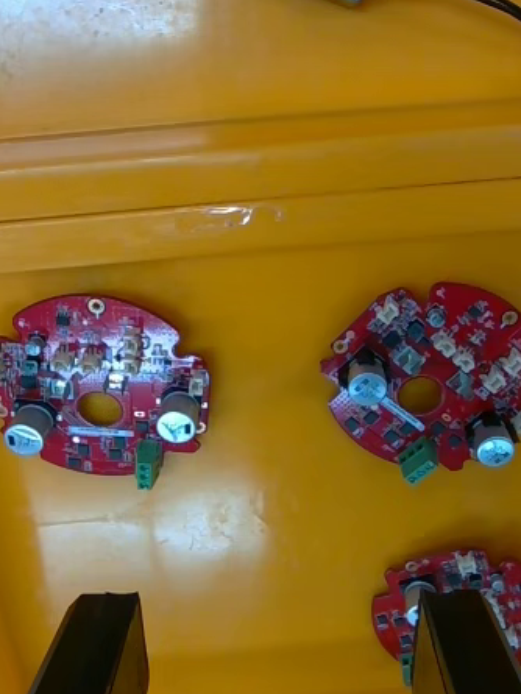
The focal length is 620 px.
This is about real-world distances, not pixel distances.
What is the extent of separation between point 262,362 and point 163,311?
47 millimetres

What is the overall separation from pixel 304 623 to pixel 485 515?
10.9 centimetres

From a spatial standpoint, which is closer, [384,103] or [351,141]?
[351,141]

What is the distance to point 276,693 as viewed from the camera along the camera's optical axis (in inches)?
13.44

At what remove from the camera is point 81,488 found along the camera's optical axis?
289 mm

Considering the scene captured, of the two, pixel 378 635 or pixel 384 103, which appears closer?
pixel 384 103

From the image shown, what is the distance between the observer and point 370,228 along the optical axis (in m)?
0.179

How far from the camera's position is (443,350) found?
0.812 ft

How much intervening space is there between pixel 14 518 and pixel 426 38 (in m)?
0.274

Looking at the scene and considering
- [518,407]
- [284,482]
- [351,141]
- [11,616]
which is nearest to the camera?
[351,141]

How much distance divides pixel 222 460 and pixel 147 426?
0.128 ft

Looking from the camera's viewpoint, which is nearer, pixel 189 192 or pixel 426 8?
pixel 189 192

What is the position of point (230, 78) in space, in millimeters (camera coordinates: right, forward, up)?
(-11, 222, 99)

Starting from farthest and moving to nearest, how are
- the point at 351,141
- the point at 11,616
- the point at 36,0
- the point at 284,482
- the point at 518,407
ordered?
the point at 11,616, the point at 284,482, the point at 518,407, the point at 36,0, the point at 351,141

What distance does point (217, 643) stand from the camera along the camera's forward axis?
32.7 centimetres

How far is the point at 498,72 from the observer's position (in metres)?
0.221

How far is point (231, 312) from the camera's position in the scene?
0.836 feet

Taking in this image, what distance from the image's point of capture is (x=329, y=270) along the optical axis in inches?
9.76

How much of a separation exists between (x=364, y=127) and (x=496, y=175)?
0.147 feet

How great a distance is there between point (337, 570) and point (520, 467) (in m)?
0.103

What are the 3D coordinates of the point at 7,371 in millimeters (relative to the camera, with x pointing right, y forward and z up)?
(-104, 256, -10)

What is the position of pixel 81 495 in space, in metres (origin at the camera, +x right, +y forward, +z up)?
(-0.083, 0.290, -0.069)

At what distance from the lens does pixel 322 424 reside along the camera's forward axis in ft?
0.906
